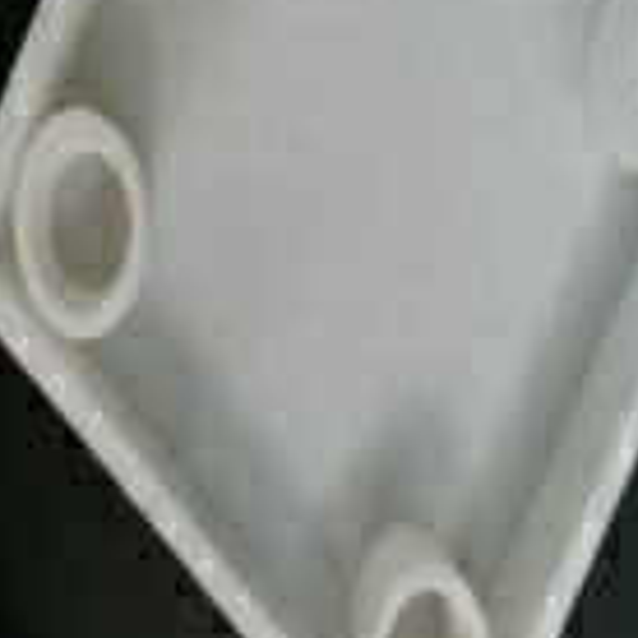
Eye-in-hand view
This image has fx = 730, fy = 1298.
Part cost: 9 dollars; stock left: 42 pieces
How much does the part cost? The part costs 9 dollars.
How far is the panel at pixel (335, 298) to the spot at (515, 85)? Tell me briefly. Straight line: 6.4 cm.
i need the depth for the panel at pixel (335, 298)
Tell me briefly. About 21.9 cm from the camera.
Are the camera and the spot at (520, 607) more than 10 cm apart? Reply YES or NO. YES.
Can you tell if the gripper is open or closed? No, the gripper isn't in view
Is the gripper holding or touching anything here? No gripper is visible
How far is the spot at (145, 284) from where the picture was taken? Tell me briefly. Roughly 21.0 cm from the viewpoint.
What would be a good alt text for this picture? A blurry close-up of a white, shallow piece with raised edges and round hollow posts against a dark background.
